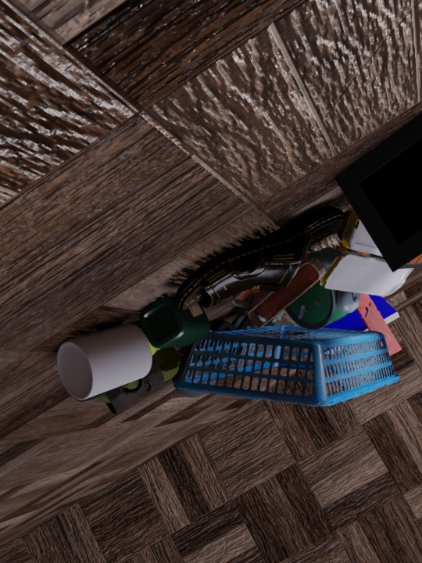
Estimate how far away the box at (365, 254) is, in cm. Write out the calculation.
Edges: (356, 215), (325, 287)
Physical size ≈ 11.7 cm
Size in pixels = √((356 − 325)² + (287 − 215)²) = 78 px
Focal length ≈ 720 px
Distance from the camera = focal length × physical size ÷ size in pixels = 720 × 11.7 ÷ 78 = 108.0 cm
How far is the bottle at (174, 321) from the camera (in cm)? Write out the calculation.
Edges: (138, 322), (210, 322)
Physical size ≈ 10.2 cm
Size in pixels = 210 − 138 = 72 px
Distance from the camera = focal length × physical size ÷ size in pixels = 720 × 10.2 ÷ 72 = 102.0 cm
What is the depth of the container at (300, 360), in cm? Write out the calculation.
Edges: (183, 360), (399, 377)
Physical size ≈ 35.5 cm
Size in pixels = √((399 − 183)² + (377 − 360)²) = 217 px
Distance from the camera = focal length × physical size ÷ size in pixels = 720 × 35.5 ÷ 217 = 117.8 cm
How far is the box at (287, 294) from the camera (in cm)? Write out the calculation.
Edges: (246, 313), (324, 269)
Physical size ≈ 14.1 cm
Size in pixels = √((324 − 246)² + (313 − 269)²) = 90 px
Distance from the camera = focal length × physical size ÷ size in pixels = 720 × 14.1 ÷ 90 = 112.8 cm
